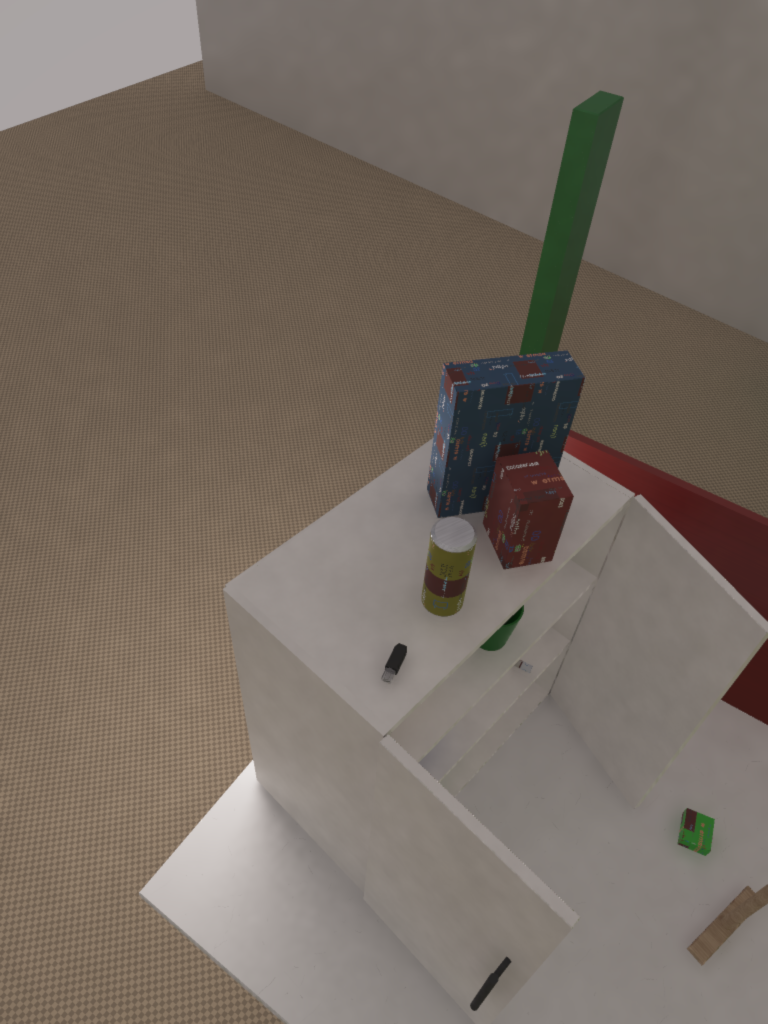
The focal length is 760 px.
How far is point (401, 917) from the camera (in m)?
1.140
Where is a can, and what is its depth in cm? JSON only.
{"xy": [448, 565], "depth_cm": 86.6}
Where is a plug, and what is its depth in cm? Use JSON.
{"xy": [394, 662], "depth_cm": 88.4}
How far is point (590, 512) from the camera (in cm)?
107.9
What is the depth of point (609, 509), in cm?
108.5
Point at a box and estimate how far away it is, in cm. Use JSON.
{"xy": [696, 831], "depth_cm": 133.5}
